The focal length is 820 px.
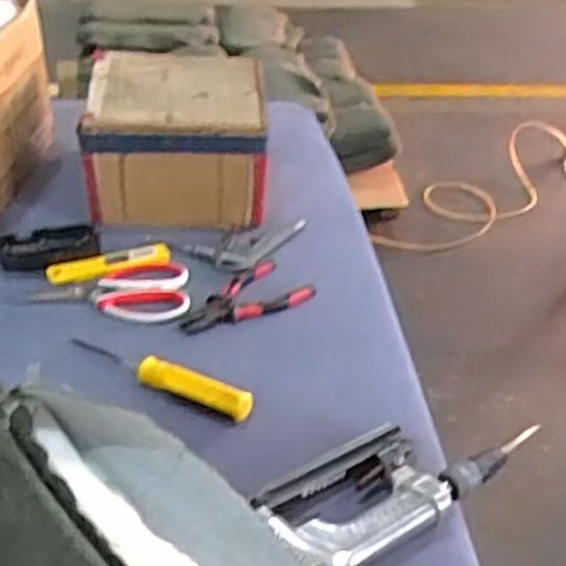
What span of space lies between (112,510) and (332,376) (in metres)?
0.392

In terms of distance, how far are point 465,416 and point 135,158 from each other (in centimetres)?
120.7

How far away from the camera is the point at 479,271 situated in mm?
2374

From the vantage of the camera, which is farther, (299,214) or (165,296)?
(299,214)

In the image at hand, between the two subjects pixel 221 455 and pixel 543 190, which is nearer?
pixel 221 455

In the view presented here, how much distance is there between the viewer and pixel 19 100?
41.21 inches

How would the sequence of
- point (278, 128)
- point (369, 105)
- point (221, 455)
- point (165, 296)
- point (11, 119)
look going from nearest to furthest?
point (221, 455), point (165, 296), point (11, 119), point (278, 128), point (369, 105)

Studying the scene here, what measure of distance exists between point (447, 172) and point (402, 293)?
618 mm

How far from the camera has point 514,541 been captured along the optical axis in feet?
5.289

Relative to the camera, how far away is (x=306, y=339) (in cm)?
84.0

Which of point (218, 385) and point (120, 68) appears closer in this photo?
point (218, 385)

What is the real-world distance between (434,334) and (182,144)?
1.284 metres

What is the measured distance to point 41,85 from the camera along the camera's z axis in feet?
3.678

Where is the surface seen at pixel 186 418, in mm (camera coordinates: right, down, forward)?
(-87, 122, 737)

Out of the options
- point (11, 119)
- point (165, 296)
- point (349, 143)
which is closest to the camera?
point (165, 296)

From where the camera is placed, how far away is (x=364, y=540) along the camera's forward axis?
61.6 cm

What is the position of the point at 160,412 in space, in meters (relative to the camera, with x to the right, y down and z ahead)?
(-0.111, 0.118, 0.739)

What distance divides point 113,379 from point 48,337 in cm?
8.8

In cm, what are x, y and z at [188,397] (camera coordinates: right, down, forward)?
(-8.7, 10.6, 75.3)

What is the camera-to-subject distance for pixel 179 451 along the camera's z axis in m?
0.464

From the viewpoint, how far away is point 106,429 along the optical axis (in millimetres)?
472

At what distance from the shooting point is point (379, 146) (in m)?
2.509

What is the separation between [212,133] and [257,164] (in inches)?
2.55
